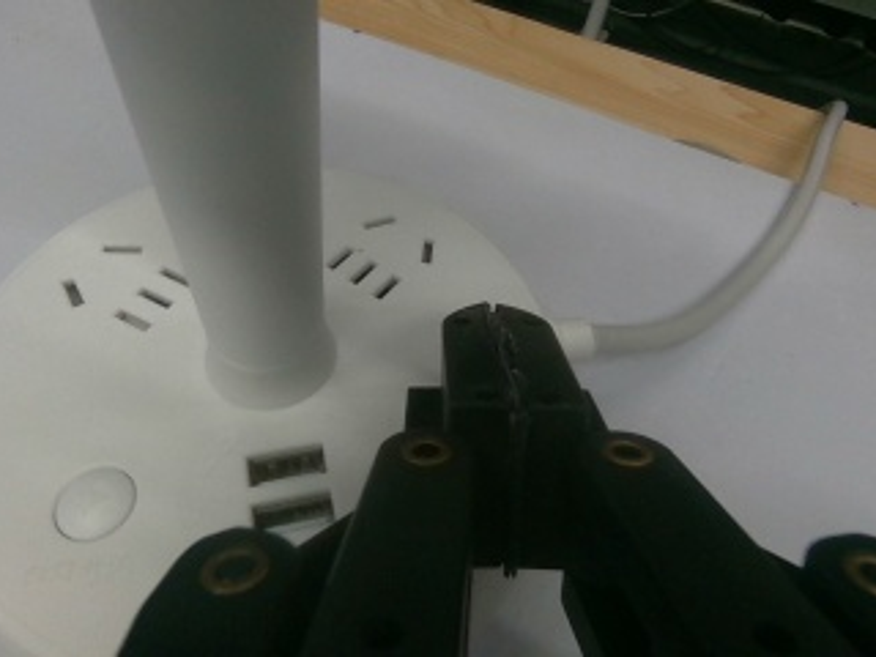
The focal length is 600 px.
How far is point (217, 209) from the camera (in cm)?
7.4
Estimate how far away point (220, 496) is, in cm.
9.8
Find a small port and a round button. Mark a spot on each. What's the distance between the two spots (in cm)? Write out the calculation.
Small port: at (297, 461), depth: about 10.2 cm
Round button: at (97, 499), depth: about 9.5 cm
Gap in the image plane: about 3.1 cm
Depth gap = 10.2 - 9.5 = 0.7 cm
Total distance = sqrt(gap in the image plane^2 + depth gap^2) = sqrt(3.1^2 + 0.7^2) = 3.2 cm
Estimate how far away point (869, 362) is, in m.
0.172
